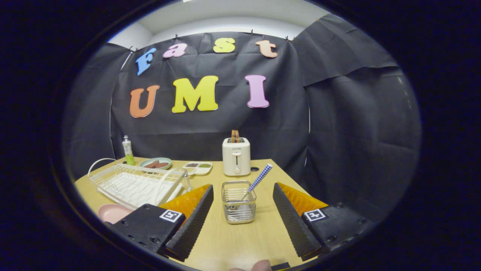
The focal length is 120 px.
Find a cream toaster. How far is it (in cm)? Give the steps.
Position in the image: (236, 151)
Endpoints: (222, 157), (249, 156)
Apparent span = √((249 − 222)² + (157 − 156)²) = 27 px
Actual span ≈ 11.9 cm
Depth = focal length × actual span ÷ apparent span = 120 × 11.9 ÷ 27 = 52.9 cm
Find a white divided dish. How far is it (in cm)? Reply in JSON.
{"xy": [199, 170], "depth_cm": 55.1}
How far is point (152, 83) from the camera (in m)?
0.68
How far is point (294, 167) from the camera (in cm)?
94.7
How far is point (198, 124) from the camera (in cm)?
80.8
